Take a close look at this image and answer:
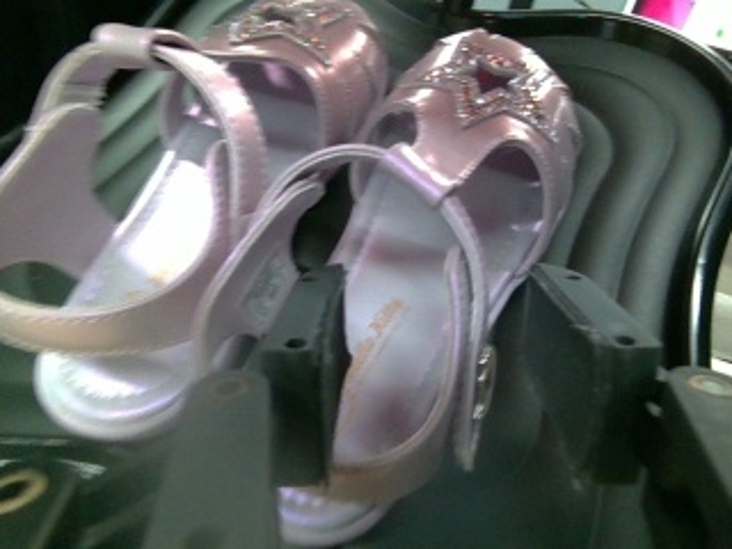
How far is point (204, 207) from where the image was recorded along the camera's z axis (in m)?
0.17

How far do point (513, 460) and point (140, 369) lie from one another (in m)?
0.10

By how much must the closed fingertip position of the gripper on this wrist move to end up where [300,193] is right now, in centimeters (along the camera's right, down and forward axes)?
(-3.0, -2.6, 0.9)

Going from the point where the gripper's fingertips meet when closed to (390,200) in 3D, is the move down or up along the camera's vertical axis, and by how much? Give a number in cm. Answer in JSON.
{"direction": "up", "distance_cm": 3.0}

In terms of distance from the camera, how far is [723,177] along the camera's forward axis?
7.14 inches

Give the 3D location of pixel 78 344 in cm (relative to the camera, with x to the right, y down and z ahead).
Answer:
(-5.8, 1.4, 10.4)

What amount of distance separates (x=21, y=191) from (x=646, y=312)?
0.18 meters

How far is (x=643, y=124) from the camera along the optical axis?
20.7 centimetres

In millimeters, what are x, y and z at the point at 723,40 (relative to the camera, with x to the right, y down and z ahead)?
(979, -642, 1296)

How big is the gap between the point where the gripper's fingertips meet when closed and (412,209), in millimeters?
53

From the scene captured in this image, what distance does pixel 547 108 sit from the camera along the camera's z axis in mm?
157

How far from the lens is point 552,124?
15.7 cm

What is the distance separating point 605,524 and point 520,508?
0.070ft

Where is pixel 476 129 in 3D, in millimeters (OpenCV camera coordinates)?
(33, -43, 146)

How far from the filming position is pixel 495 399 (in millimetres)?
147

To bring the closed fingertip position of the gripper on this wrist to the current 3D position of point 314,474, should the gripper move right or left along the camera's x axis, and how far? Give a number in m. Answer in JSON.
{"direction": "left", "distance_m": 0.023}

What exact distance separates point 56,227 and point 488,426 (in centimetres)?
13.4

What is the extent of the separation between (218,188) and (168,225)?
5.2 cm

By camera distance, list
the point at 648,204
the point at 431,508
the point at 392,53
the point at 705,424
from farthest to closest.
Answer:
the point at 392,53, the point at 648,204, the point at 431,508, the point at 705,424

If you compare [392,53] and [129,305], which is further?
[392,53]

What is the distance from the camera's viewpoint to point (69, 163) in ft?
0.46

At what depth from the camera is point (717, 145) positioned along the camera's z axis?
195 millimetres

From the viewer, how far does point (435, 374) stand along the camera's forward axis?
0.443ft

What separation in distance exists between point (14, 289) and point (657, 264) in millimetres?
222

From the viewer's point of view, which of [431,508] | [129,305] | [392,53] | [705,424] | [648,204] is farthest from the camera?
[392,53]

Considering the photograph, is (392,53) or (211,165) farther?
(392,53)

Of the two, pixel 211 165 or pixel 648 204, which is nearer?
pixel 211 165
